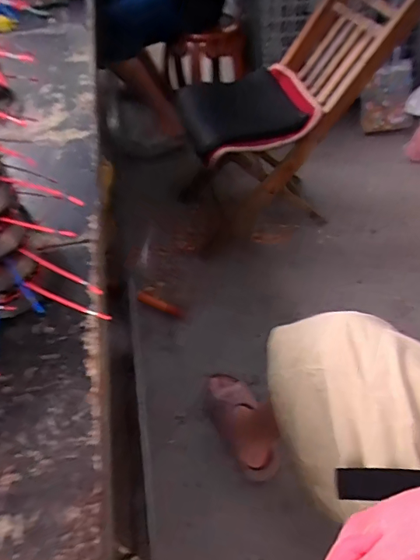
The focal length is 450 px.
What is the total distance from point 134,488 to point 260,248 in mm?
747

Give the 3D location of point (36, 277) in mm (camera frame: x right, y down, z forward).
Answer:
(-197, -3, 519)

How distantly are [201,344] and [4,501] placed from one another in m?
0.757

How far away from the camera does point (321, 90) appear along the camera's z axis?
4.026 ft

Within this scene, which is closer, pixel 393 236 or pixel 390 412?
pixel 390 412

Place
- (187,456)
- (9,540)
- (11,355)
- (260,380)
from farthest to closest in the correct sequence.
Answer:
(260,380), (187,456), (11,355), (9,540)

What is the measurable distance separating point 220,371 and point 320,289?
13.64 inches

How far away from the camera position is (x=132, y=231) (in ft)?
4.636

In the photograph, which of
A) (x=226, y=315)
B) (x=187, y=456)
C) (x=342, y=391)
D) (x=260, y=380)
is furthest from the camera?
(x=226, y=315)

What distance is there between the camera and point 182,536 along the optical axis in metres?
0.811

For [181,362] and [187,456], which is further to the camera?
[181,362]

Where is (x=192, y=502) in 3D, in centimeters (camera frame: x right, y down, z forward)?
(-3.3, 41.9, 85.3)

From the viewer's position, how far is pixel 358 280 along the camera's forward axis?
1.228 metres

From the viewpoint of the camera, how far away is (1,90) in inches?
35.79

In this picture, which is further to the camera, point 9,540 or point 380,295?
point 380,295

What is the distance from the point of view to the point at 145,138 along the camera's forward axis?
1.558m

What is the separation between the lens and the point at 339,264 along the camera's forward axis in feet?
4.161

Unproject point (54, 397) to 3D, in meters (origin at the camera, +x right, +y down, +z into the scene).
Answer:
(-0.152, 0.114, 0.447)

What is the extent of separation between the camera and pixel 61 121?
82.6 cm

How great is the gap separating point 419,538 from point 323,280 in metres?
0.991

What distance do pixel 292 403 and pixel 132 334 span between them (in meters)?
0.488

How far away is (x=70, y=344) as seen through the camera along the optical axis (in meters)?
0.485

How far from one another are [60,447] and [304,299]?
856 millimetres
